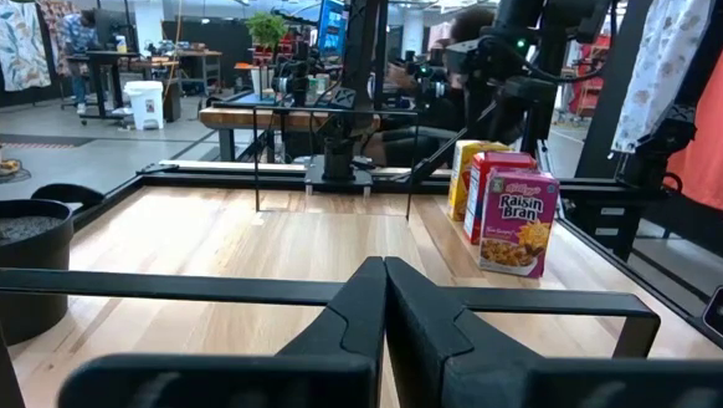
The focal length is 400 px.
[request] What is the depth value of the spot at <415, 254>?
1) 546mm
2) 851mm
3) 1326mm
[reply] 1) 546mm
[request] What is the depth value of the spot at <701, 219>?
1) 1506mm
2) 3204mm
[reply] 2) 3204mm
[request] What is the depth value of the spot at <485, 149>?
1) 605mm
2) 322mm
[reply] 1) 605mm
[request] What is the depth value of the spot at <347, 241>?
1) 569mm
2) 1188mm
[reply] 1) 569mm
